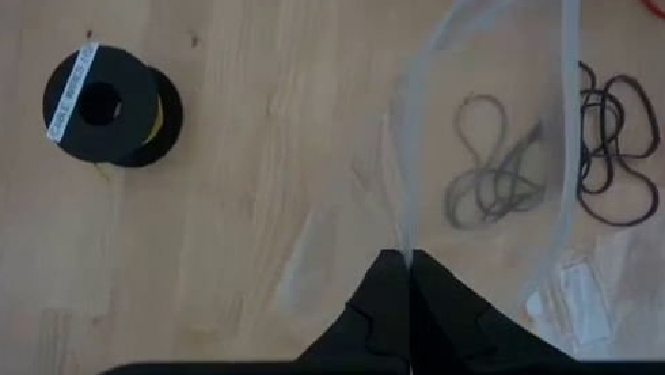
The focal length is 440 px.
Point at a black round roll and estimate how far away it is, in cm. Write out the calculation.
Position in the image: (116, 117)
Edges: (106, 162), (121, 49)
Apparent size = sqrt((121 - 106)^2 + (162 - 49)^2) = 114 px
Physical size ≈ 6.5 cm
Distance = focal length * physical size / apparent size = 440 * 6.5 / 114 = 25.1 cm
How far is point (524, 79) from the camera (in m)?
0.279
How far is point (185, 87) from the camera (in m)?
0.280
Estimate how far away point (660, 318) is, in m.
0.262
